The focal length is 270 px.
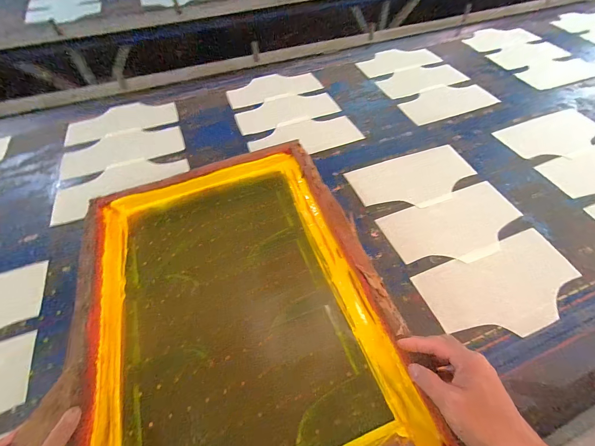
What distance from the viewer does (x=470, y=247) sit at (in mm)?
586

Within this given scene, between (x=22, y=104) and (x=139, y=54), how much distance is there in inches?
25.69

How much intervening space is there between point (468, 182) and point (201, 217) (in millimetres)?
684

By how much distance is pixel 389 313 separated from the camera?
1.338 ft

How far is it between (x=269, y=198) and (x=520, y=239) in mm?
576

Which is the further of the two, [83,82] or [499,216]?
[83,82]

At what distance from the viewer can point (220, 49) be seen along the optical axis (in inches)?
65.79

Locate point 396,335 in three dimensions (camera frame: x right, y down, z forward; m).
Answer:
(0.144, 0.164, 0.390)

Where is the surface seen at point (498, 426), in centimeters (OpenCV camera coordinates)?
(19.5, 19.8, 26.0)

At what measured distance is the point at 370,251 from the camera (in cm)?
57.6

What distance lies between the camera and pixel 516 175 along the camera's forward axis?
27.42 inches

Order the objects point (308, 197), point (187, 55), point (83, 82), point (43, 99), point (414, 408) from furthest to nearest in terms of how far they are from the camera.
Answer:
point (187, 55)
point (83, 82)
point (43, 99)
point (308, 197)
point (414, 408)

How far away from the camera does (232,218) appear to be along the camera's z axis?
0.63 m

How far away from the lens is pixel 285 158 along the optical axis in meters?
0.69

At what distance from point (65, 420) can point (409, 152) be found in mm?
874

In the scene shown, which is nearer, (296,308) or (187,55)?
(296,308)

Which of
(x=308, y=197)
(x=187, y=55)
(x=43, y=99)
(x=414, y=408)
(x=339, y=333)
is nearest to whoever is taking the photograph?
(x=414, y=408)

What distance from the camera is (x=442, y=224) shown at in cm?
62.3

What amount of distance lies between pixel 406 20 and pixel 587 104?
1353mm

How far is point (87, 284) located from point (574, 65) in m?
1.79

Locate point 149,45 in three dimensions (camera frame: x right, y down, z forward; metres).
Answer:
(-0.804, -0.966, 1.451)

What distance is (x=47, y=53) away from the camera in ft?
4.39
